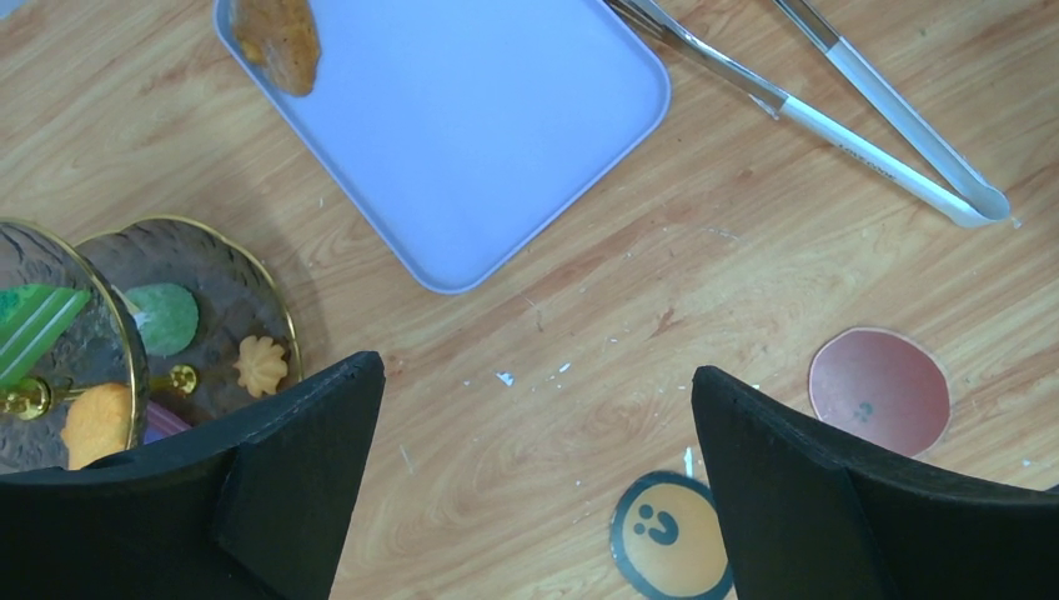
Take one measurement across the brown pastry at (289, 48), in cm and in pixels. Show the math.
Real span ≈ 6.1 cm
Edges: (241, 48), (320, 48)
Apparent span = 320 − 241 = 79 px
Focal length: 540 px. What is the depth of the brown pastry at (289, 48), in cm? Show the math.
Depth = focal length × real span ÷ apparent span = 540 × 6.1 ÷ 79 = 41.7 cm
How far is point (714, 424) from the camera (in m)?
0.13
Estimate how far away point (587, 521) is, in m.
0.36
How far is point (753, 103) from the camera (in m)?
0.36
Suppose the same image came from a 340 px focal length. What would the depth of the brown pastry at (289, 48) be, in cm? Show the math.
Depth = focal length × real span ÷ apparent span = 340 × 6.1 ÷ 79 = 26.3 cm
